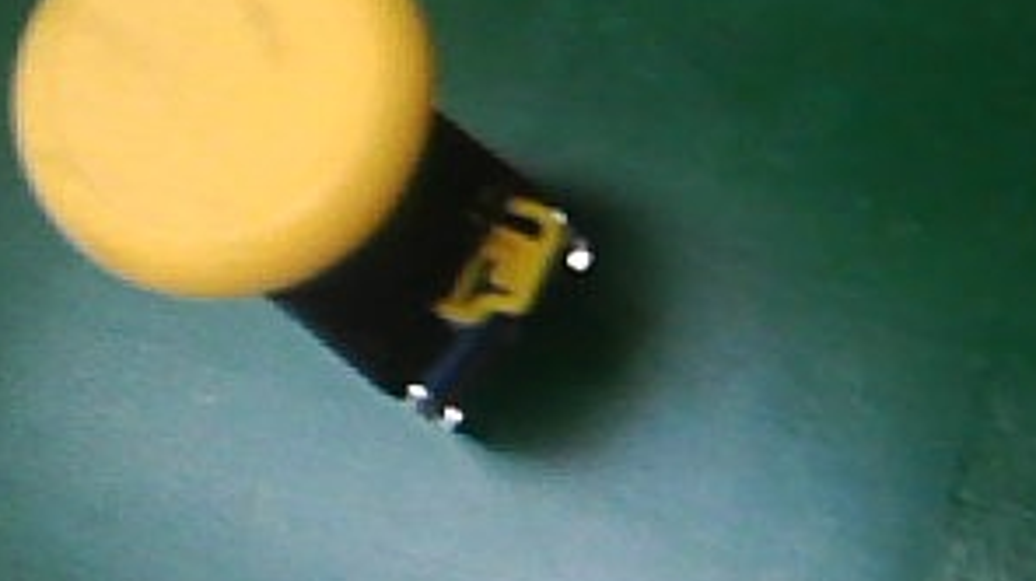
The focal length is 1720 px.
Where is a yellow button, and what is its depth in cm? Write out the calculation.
Location: (229, 54)
Edge pixels: (15, 92), (432, 92)
Apparent span = 432 - 15 = 417 px
Physical span ≈ 3.5 cm
Depth = focal length * physical span / apparent span = 1720 * 3.5 / 417 = 14.4 cm
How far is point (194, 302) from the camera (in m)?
0.224
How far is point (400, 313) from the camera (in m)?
0.178
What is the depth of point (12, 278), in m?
0.227
